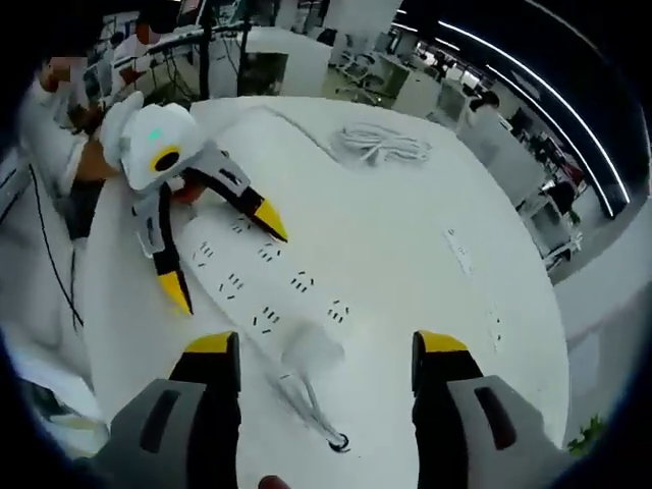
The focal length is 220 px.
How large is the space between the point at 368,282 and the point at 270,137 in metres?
0.312

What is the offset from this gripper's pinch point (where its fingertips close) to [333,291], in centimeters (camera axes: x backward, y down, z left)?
(-9.0, -0.5, 0.3)

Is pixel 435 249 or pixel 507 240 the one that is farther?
pixel 507 240

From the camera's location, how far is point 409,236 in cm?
32.6

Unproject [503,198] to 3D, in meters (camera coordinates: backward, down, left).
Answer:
(-0.603, -0.173, -0.682)

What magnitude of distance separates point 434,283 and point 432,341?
0.243 meters

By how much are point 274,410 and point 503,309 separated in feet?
1.461

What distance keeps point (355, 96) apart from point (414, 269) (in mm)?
3100

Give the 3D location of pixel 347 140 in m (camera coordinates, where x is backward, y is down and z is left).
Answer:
(-0.381, -0.199, -0.043)

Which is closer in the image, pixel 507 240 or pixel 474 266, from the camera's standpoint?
pixel 474 266

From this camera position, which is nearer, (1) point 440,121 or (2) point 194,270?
(2) point 194,270

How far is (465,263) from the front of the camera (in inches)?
13.35

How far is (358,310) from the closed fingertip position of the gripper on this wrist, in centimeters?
11.8

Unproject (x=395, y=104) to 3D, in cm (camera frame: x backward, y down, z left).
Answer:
(-249.6, -198.5, -99.9)

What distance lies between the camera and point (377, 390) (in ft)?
0.643

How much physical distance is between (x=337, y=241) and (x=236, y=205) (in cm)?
13.6

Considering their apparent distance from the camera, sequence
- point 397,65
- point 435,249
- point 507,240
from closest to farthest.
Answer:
point 435,249, point 507,240, point 397,65

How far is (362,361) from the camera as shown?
21.1 cm

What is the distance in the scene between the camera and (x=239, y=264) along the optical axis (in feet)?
0.658

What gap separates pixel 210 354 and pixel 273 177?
0.907ft

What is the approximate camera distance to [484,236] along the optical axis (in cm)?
40.7

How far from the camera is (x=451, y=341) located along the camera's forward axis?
0.078 metres

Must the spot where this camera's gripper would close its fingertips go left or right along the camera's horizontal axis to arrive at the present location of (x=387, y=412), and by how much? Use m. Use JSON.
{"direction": "right", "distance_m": 0.060}

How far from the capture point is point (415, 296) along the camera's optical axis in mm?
272

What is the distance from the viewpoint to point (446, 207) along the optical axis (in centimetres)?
40.7

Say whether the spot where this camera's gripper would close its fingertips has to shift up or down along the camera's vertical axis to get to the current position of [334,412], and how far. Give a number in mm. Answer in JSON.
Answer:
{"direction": "down", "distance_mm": 120}

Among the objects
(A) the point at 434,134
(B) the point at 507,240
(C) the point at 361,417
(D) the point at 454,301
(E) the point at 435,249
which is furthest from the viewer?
(A) the point at 434,134
